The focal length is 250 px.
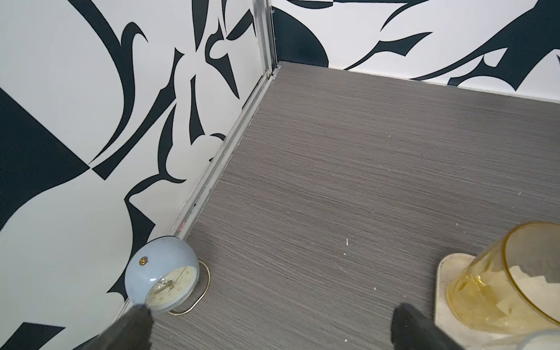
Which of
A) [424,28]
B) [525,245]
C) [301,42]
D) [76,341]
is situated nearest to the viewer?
[525,245]

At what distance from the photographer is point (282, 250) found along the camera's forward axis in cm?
37.6

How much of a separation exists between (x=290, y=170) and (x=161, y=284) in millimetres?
264

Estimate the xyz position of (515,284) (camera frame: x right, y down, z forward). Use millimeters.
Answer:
(184, 81, 208)

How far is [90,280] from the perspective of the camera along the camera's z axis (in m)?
0.33

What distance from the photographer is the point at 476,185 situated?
1.354ft

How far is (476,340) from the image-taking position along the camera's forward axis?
0.995 ft

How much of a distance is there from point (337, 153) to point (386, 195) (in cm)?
10.8

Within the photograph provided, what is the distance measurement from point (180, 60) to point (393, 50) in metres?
0.42

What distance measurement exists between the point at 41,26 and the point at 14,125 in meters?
0.09

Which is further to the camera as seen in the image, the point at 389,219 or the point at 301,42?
the point at 301,42

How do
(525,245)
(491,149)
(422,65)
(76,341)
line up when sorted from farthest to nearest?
(422,65), (491,149), (76,341), (525,245)

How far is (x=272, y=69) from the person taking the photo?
635mm

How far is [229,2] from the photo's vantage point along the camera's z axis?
0.47m

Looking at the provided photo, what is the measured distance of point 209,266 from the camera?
37.1 centimetres

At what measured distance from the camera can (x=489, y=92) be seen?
520mm

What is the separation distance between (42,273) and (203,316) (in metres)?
0.20

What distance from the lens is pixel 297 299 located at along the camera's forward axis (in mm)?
340

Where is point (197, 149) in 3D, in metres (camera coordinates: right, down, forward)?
(-0.161, -0.047, 0.479)

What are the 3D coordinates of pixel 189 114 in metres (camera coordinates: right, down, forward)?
(-0.161, -0.100, 0.437)

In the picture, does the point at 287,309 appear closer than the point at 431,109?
Yes

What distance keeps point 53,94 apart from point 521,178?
0.63 meters

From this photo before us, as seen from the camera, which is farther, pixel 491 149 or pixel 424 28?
pixel 424 28
